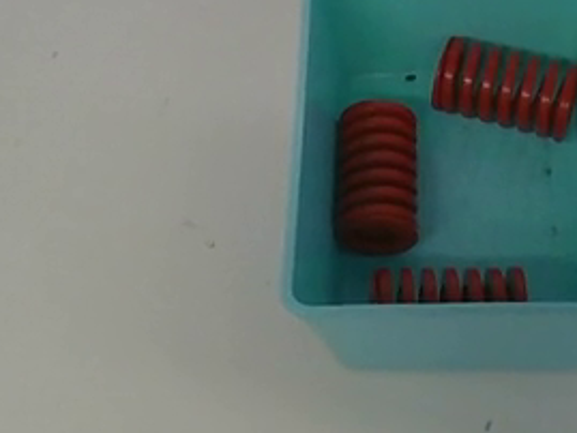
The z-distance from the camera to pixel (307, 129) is 275 mm.
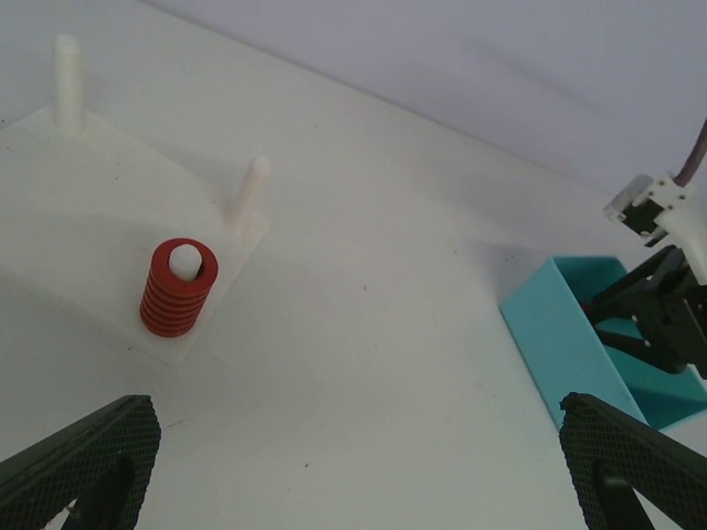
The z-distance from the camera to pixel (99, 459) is 76 mm.
